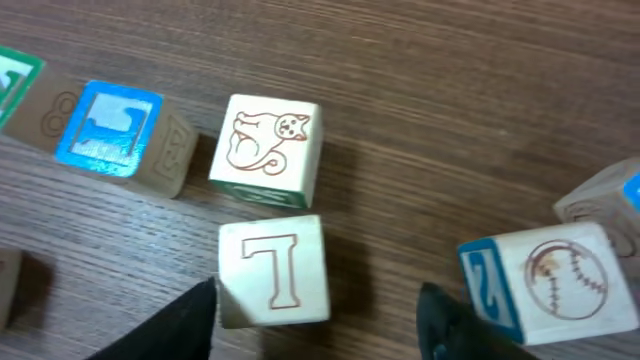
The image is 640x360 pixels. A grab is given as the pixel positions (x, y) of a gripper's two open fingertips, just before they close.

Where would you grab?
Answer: [[209, 154], [346, 173]]

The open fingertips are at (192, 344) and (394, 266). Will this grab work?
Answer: Yes

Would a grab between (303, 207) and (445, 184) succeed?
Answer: No

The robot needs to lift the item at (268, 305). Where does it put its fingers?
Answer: [[210, 275], [360, 263]]

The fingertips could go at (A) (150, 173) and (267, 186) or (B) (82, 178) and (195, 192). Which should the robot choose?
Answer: B

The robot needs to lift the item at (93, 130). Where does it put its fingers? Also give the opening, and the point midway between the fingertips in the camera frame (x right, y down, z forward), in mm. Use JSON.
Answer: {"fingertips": [[91, 231], [183, 75]], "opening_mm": 71, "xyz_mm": [-70, -12, 128]}

